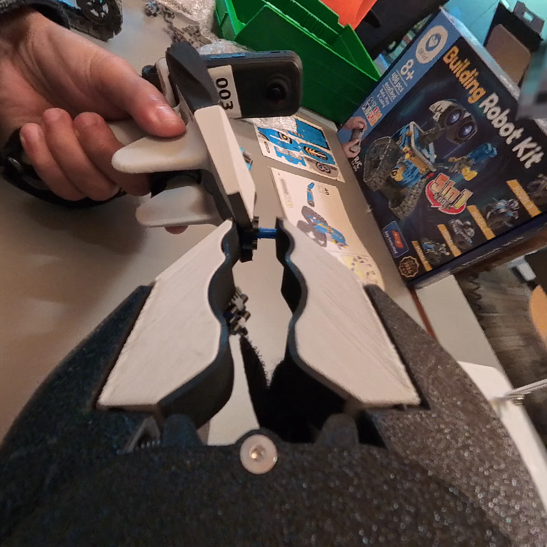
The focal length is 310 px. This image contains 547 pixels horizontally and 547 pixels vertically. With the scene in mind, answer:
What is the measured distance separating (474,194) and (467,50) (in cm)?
18.4

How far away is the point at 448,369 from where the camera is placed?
73 millimetres

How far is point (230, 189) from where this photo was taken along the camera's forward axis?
0.425 ft

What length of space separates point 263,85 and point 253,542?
25.5 cm

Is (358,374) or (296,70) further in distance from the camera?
(296,70)

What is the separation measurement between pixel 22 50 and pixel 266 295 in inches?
9.57

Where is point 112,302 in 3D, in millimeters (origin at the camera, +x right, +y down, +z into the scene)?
(-113, 19, 215)

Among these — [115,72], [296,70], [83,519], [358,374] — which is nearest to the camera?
[83,519]

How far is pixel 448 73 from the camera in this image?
16.00 inches

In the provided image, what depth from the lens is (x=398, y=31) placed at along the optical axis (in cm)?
98.8

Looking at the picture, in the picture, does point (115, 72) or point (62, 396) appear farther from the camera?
point (115, 72)

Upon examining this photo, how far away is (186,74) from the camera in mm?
151

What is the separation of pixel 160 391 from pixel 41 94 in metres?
0.213

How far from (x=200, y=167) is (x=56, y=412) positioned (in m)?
0.113

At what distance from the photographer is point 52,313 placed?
0.629 feet

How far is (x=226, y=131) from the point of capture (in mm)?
140

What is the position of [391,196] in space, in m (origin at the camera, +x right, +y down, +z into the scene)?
(0.182, -0.122, 0.484)

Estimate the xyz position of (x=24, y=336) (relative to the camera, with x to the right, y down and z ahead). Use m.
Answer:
(-0.145, 0.036, 0.179)

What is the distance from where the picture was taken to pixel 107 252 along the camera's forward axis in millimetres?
228

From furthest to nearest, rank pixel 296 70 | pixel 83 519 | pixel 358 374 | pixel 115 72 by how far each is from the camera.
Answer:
pixel 296 70 > pixel 115 72 > pixel 358 374 > pixel 83 519

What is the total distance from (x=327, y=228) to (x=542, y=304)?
0.245 metres

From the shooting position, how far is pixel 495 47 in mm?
1625
